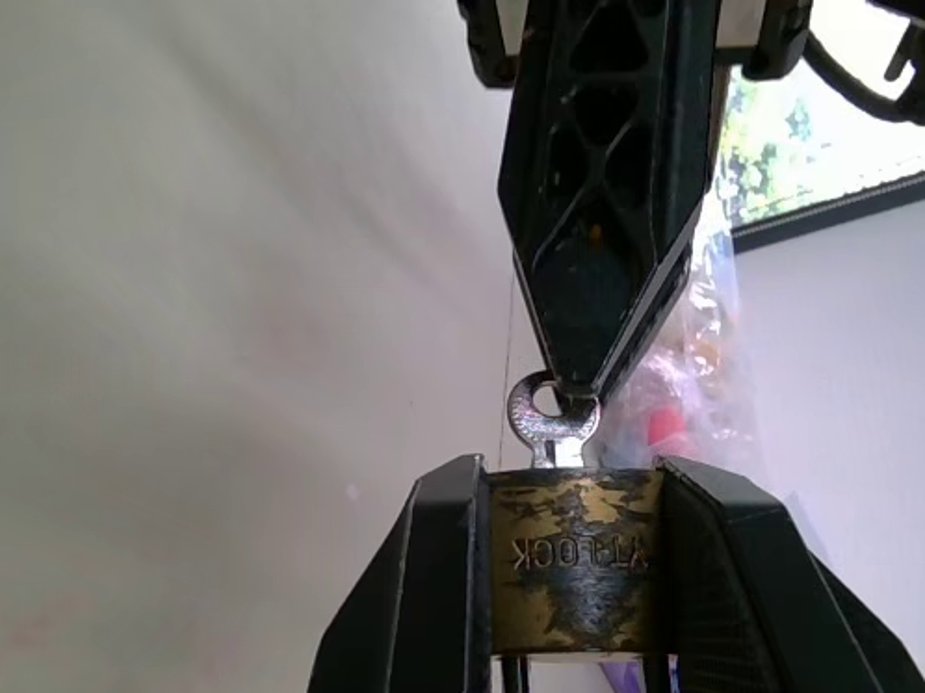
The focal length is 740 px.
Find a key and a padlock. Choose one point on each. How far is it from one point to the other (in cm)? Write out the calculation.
Key: pixel (552, 424), depth ≈ 10.4 cm
Padlock: pixel (578, 586), depth ≈ 9.0 cm
Difference in the image plane ≈ 2.0 cm
Depth difference = 10.4 - 9.0 = 1.4 cm
Total distance = √(difference in the image plane² + depth difference²) = √(2.0² + 1.4²) = 2.4 cm
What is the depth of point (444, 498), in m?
0.084
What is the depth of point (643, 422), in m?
0.429
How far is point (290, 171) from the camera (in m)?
0.243
